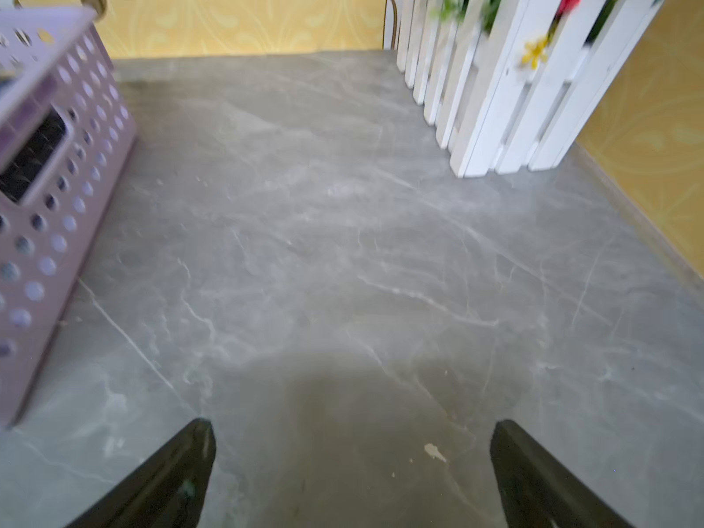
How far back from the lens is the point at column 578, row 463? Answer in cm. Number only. 14.0
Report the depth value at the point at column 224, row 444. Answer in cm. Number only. 13.5
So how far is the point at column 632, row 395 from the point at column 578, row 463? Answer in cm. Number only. 5.1
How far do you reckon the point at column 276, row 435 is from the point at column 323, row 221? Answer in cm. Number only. 13.2
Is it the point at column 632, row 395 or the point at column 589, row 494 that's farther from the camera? point at column 632, row 395
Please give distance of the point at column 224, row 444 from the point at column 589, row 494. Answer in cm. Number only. 13.4
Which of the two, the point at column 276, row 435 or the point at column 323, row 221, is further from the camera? point at column 323, row 221
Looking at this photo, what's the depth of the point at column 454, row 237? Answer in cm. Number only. 21.5
